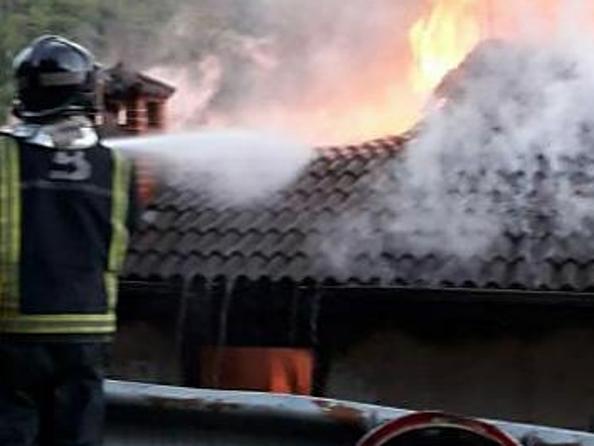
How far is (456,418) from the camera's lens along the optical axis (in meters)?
3.88

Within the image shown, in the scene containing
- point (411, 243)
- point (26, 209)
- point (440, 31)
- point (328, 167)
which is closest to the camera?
point (26, 209)

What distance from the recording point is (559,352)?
325 inches

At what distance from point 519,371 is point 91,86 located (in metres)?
5.11

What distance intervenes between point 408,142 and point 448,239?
1685 mm

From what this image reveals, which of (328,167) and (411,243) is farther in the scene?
(328,167)

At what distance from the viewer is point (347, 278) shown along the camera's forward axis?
8.28 metres

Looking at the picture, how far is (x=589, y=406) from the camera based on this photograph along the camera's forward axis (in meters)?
8.16

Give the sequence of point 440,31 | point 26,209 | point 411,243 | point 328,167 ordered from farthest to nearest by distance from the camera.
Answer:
point 440,31, point 328,167, point 411,243, point 26,209

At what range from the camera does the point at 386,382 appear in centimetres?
864

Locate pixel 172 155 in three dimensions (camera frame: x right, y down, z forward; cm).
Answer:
(-116, -63, 1081)

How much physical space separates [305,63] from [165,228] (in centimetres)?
913

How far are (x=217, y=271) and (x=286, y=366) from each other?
4.81 feet

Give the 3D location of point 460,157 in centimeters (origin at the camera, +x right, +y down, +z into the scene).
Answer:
(137, -55, 952)

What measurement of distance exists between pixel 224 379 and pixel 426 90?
4.15m

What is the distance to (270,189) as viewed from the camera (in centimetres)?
990

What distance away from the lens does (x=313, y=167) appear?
10.2 m

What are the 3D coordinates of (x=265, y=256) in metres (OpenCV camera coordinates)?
(-0.24, 0.26, 8.67)

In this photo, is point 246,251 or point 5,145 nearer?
point 5,145

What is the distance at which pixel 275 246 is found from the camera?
8.78 m

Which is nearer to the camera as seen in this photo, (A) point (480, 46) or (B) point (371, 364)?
(B) point (371, 364)

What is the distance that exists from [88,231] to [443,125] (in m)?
6.35

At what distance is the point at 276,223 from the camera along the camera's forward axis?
360 inches
